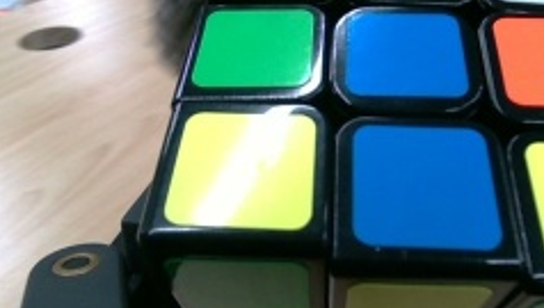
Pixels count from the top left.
The spot at (472,112) sits 6.9 cm from the camera.
Seen from the camera, the spot at (264,80) lies at a depth of 7.5 cm.
The spot at (513,149) and the spot at (346,297) sit about 3.1 cm from each other.
Relative to the camera, the spot at (1,199) sits at a depth of 27.7 cm.
